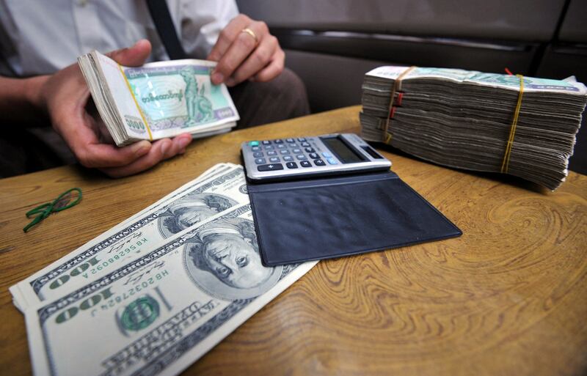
Out of the hundred dollar bill at pixel (135, 235) and the calculator at pixel (310, 157), closest to the camera is the hundred dollar bill.
The length of the bundle of banknote at pixel (157, 98) is about 12.9 cm.
